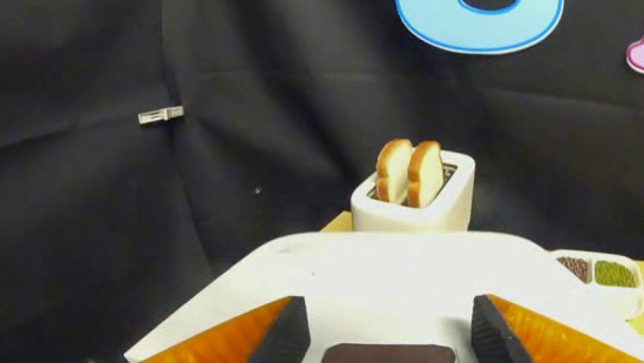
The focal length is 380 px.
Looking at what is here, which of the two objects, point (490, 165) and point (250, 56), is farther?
point (250, 56)

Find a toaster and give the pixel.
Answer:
(413,217)

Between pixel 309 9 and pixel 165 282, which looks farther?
pixel 165 282

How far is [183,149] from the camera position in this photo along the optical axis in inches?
33.66

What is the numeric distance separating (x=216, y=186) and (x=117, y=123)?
29.8cm

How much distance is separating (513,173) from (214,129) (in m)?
0.65

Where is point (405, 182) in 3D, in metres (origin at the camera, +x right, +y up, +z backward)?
(0.098, -0.002, -0.437)

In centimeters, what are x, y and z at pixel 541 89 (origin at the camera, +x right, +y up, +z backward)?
(33.4, 15.6, -48.8)

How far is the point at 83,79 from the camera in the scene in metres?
0.62

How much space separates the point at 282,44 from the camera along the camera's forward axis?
2.253ft

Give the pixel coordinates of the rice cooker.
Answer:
(393, 279)

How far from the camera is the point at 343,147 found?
0.73 meters

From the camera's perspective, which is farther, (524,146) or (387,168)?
(524,146)

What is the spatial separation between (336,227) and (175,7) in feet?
2.13

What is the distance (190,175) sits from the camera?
883 mm

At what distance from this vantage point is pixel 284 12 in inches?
25.75

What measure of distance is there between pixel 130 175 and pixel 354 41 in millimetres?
573

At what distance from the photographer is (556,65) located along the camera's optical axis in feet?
1.50

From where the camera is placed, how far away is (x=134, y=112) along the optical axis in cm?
73.9
